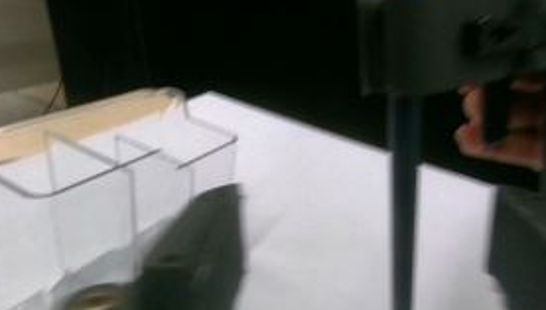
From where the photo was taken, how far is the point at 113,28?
1.306 m

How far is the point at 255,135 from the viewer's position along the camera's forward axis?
1.612 ft

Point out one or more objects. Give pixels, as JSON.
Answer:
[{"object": "thin black handle", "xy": [401, 247]}]

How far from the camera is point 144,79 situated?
1451 mm

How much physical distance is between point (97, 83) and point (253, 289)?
1.200 metres

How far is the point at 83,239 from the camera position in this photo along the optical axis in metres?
0.192

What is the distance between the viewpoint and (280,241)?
0.322 metres

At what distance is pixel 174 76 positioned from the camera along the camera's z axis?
52.53 inches

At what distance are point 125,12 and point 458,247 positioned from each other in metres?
1.231

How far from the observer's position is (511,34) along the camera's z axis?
103mm

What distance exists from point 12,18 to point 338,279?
159.3 cm

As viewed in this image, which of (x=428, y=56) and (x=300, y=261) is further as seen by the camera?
(x=300, y=261)

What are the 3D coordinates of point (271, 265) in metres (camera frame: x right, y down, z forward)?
(-0.001, 0.077, 0.297)

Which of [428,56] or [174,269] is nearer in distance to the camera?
[174,269]

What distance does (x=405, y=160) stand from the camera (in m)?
0.108

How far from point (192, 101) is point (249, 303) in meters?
0.347

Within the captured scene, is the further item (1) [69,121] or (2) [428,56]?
(1) [69,121]

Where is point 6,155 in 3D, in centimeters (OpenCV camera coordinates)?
(-12.1, 0.1, 21.2)
